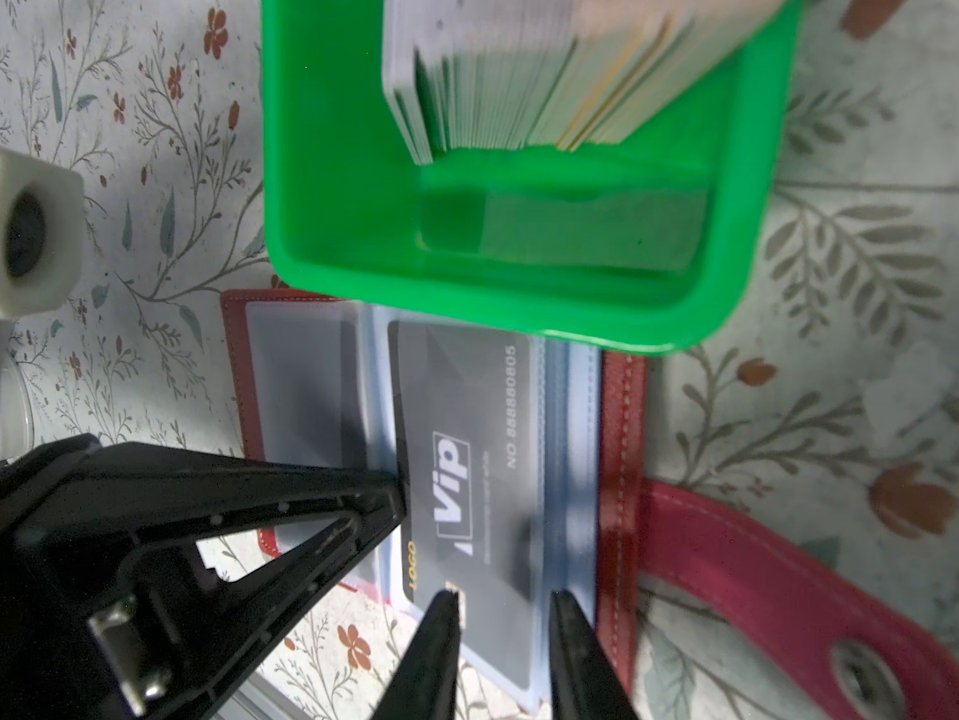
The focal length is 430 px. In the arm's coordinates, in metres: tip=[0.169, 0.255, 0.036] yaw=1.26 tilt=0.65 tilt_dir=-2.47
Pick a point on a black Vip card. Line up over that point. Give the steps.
Black Vip card: pixel (465, 389)
Where the gripper would land: (531, 581)
Gap right in the picture: about -0.019 m
Gap up in the picture: about 0.043 m
Picture right, in the arm's axes = (cos(yaw), sin(yaw)) = (cos(1.26), sin(1.26)) = (0.306, 0.952)
Picture up, in the arm's axes = (-sin(yaw), cos(yaw)) = (-0.952, 0.306)
Move = gap right * picture right + gap up * picture up = -0.019 * (0.306, 0.952) + 0.043 * (-0.952, 0.306) = (-0.047, -0.005) m
New position = tip + move = (0.169, 0.255) + (-0.047, -0.005) = (0.122, 0.250) m
Length of the move = sqrt((-0.047)^2 + (-0.005)^2) = 0.047 m
Lined up already (within 0.02 m)? 0.047 >= 0.02, so no
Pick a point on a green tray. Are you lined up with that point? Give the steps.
Green tray: pixel (372, 223)
Where the gripper would land: (531, 581)
Gap right in the picture: about -0.041 m
Gap up in the picture: about 0.083 m
Picture right, in the arm's axes = (cos(yaw), sin(yaw)) = (cos(1.26), sin(1.26)) = (0.306, 0.952)
Picture up, in the arm's axes = (-sin(yaw), cos(yaw)) = (-0.952, 0.306)
Move = gap right * picture right + gap up * picture up = -0.041 * (0.306, 0.952) + 0.083 * (-0.952, 0.306) = (-0.092, -0.014) m
New position = tip + move = (0.169, 0.255) + (-0.092, -0.014) = (0.077, 0.241) m
Length of the move = sqrt((-0.092)^2 + (-0.014)^2) = 0.093 m
Lined up (within 0.02 m)? 0.093 >= 0.02, so no
